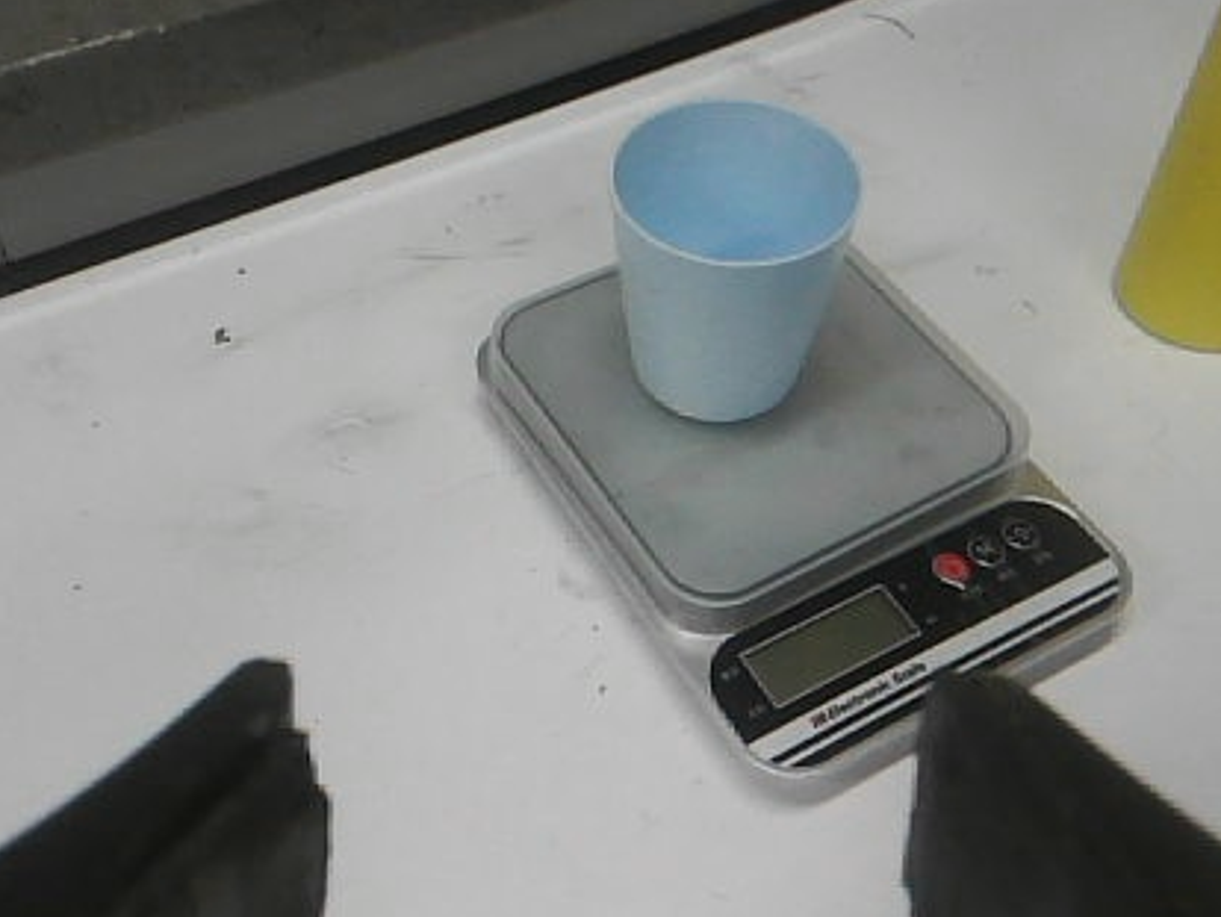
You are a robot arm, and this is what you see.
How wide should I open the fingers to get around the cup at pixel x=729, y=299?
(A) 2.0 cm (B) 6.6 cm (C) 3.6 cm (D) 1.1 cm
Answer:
(B)
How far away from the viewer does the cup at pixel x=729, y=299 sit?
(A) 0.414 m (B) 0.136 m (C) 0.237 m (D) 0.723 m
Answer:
(A)
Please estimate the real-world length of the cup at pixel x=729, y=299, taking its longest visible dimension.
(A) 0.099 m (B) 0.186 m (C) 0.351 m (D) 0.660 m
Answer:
(A)
